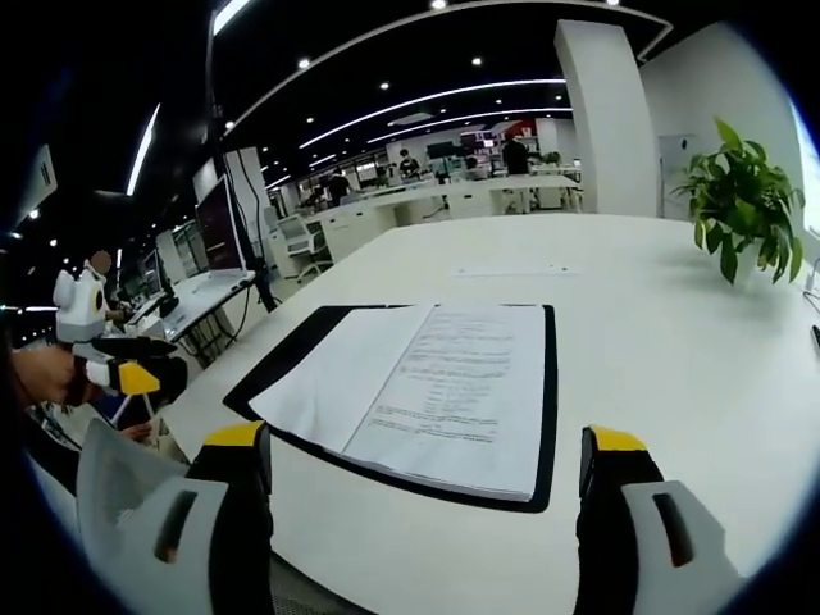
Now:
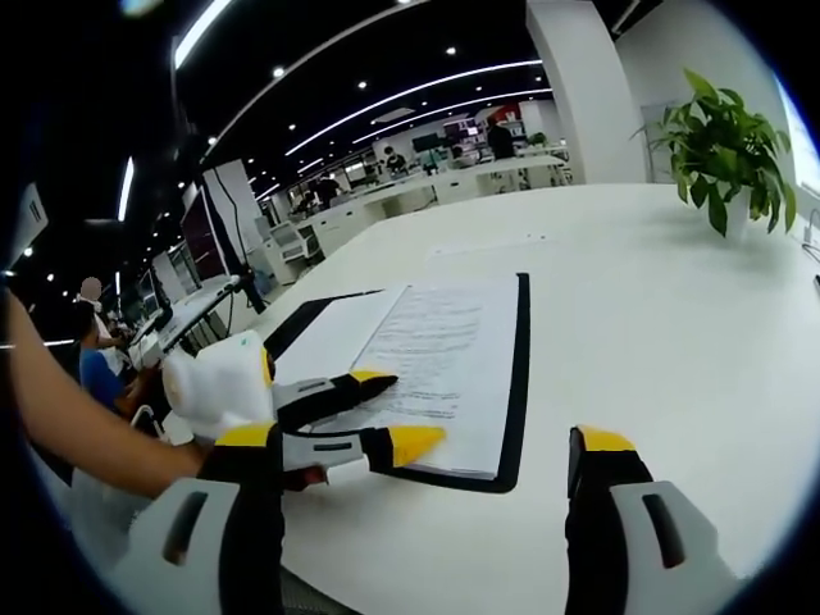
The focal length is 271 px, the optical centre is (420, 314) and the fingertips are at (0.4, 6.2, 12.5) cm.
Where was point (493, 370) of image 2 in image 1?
[526, 400]
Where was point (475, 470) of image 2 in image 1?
[515, 492]
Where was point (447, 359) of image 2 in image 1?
[482, 386]
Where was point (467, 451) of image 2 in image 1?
[505, 474]
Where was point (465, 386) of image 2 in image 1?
[501, 413]
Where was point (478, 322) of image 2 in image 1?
[510, 351]
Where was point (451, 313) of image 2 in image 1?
[482, 339]
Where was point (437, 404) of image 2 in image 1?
[475, 428]
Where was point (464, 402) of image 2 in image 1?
[501, 429]
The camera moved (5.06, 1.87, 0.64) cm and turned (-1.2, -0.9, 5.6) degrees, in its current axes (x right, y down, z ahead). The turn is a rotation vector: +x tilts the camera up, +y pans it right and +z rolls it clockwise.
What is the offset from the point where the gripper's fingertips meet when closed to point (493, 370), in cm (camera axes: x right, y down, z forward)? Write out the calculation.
Match in image 1: (526, 400)
Lens distortion: too large to triangulate
Depth by eye: about 24.0 cm
Right of the camera: about 6.8 cm
Down from the camera: about 5.2 cm
Offset = (right, down, depth) - fingertips = (6.8, 5.2, 24.0) - (0.4, 6.2, 12.5) = (6.4, -1.0, 11.5) cm
Between the fingers? no
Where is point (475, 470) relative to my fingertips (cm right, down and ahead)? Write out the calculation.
Match in image 1: (515, 492)
Lens distortion: too large to triangulate
Depth by eye: about 16.5 cm
Right of the camera: about 3.9 cm
Down from the camera: about 11.0 cm
Offset = (right, down, depth) - fingertips = (3.9, 11.0, 16.5) - (0.4, 6.2, 12.5) = (3.5, 4.8, 4.0) cm
Between the fingers? no
